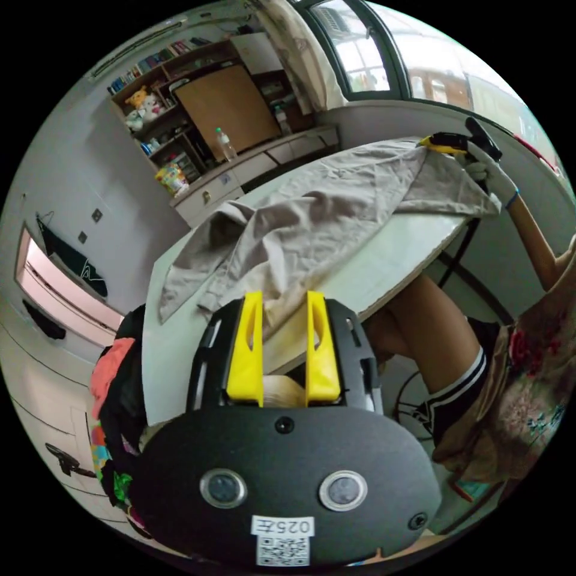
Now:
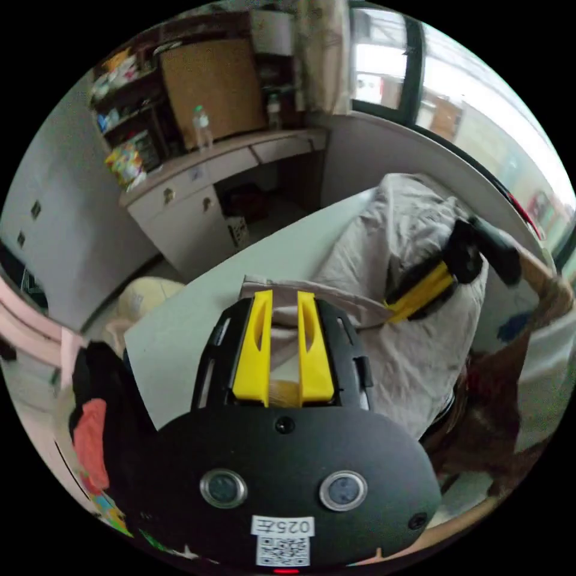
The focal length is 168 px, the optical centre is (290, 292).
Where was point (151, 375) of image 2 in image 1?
[156, 269]
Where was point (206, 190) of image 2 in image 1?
[237, 191]
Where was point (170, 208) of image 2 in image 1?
[210, 206]
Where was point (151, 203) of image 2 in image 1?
[193, 203]
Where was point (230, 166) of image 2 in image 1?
[253, 170]
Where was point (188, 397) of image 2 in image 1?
[166, 272]
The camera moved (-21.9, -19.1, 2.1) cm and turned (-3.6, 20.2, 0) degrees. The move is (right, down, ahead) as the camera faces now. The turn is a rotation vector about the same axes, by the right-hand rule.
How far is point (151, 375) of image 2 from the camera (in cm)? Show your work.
In image 1: (156, 269)
Lens distortion: too large to triangulate
Depth by eye ≈ 17.5 cm
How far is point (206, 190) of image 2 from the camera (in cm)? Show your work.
In image 1: (237, 191)
Lens distortion: too large to triangulate
Depth by eye ≈ 71.2 cm
